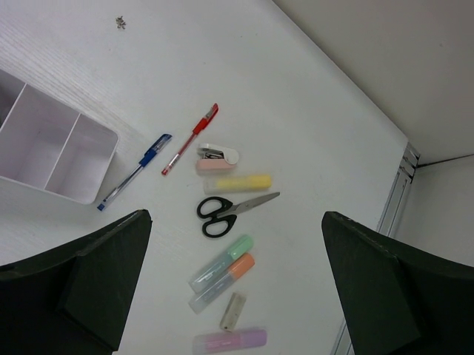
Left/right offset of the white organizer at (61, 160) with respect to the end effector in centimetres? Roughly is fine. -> My estimate is 19 centimetres to the left.
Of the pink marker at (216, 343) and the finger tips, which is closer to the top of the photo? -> The finger tips are closer to the top edge than the pink marker at (216, 343).
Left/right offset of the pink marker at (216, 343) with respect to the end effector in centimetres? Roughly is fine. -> My estimate is 3 centimetres to the left.
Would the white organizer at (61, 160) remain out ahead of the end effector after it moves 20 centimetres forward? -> no
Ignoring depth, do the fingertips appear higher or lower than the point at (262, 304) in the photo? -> In the photo, the fingertips appear higher than the point at (262, 304).
